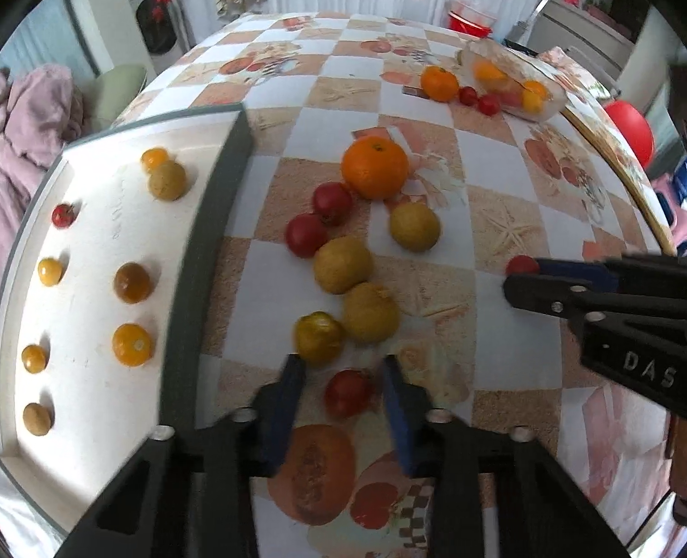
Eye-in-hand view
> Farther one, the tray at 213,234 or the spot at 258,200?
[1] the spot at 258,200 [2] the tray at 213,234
[1]
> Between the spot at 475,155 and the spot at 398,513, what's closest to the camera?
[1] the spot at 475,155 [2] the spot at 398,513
[2]
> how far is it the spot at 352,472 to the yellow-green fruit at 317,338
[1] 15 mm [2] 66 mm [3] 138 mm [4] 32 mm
[2]
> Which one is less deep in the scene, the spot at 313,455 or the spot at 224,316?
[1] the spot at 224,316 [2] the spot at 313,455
[2]
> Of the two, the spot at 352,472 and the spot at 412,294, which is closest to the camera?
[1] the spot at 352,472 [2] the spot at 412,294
[1]
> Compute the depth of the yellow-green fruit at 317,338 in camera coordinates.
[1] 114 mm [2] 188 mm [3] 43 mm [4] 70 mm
[1]
